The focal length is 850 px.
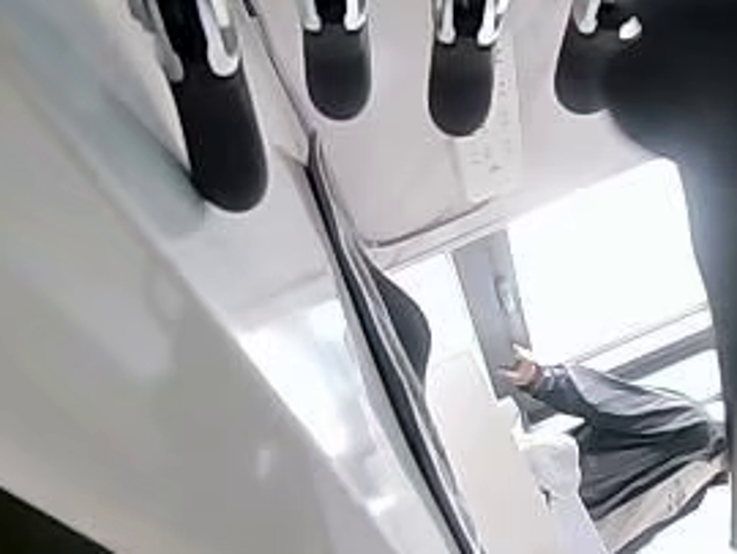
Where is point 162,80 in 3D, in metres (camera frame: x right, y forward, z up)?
(-0.035, 0.152, 0.034)

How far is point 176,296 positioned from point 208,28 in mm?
40

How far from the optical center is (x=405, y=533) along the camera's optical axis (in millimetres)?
242

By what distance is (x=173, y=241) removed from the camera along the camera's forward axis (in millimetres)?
125

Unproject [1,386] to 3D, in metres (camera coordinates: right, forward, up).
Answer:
(-0.045, 0.113, -0.014)

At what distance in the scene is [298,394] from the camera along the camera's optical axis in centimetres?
16.0

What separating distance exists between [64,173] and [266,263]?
10.7 cm

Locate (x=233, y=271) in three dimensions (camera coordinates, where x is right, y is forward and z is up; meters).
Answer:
(-0.024, 0.158, 0.001)

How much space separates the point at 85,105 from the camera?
0.358 feet

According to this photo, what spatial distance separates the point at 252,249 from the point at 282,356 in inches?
1.21

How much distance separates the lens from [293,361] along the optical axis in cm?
17.6

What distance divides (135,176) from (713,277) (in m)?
0.077

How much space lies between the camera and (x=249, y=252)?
7.37 inches

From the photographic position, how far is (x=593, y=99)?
174mm

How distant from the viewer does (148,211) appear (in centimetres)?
11.8

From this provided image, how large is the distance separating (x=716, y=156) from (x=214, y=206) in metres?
0.109

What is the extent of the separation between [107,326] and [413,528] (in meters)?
0.175

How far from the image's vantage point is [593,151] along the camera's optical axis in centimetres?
93.2
